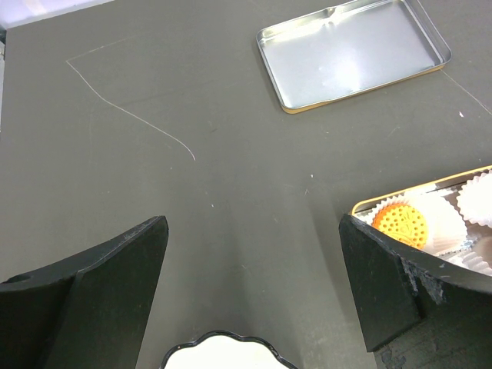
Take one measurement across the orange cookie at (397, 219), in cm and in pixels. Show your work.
Physical span: about 4.6 cm
Opposite edges: (379, 210), (428, 235)
Apparent span = sqrt((428 - 379)^2 + (235 - 210)^2) = 55 px
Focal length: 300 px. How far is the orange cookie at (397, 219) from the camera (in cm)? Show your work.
Depth = focal length * physical span / apparent span = 300 * 4.6 / 55 = 25.1 cm
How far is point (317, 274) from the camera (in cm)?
27.6
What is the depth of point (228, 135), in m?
0.333
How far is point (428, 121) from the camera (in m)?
0.311
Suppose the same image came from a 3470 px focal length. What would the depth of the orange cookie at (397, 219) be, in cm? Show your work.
Depth = focal length * physical span / apparent span = 3470 * 4.6 / 55 = 290.2 cm
